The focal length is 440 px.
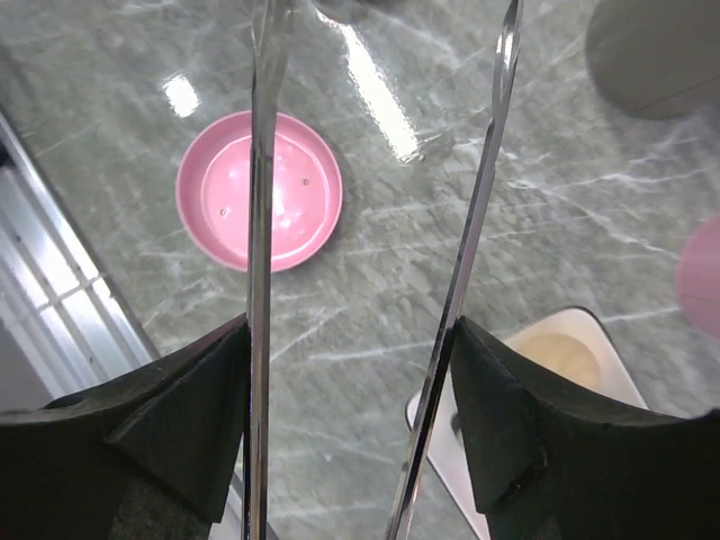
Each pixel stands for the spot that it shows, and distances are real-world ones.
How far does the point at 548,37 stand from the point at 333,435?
0.34 metres

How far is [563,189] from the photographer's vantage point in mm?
326

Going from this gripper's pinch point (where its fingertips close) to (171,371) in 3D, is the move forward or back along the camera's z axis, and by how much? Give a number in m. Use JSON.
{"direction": "back", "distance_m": 0.057}

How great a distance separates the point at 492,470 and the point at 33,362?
396mm

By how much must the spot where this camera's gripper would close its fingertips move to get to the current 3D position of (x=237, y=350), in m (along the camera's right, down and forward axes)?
(-0.031, 0.005, -0.026)

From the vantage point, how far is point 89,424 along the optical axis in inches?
2.36

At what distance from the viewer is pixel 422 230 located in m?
0.33

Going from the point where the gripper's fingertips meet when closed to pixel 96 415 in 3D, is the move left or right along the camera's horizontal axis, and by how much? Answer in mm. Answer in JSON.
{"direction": "left", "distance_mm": 34}

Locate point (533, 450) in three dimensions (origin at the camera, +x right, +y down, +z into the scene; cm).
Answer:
(2.6, 2.9, 6.9)

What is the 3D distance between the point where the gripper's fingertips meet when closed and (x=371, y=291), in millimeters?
190

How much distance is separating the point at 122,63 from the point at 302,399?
0.29m

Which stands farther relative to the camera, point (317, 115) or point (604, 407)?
point (317, 115)

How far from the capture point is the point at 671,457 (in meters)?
0.04

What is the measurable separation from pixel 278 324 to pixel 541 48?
0.927 ft

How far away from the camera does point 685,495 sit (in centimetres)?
4.1

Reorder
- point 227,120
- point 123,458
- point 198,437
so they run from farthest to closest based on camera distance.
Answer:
1. point 227,120
2. point 198,437
3. point 123,458

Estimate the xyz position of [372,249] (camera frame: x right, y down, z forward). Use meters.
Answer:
(0.004, -0.014, 0.336)

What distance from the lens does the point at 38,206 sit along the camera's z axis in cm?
34.0

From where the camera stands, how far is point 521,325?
13.30 inches

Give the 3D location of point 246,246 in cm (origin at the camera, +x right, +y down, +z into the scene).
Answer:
(-8.8, -1.5, 32.1)

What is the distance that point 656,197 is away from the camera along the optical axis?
325 millimetres

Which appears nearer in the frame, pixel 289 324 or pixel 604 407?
pixel 604 407

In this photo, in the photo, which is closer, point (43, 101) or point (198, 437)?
point (198, 437)

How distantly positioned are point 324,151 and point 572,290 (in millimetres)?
211

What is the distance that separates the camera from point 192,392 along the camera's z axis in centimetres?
9.3

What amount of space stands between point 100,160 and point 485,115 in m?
0.29

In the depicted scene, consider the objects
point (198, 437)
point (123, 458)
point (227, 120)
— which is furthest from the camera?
point (227, 120)
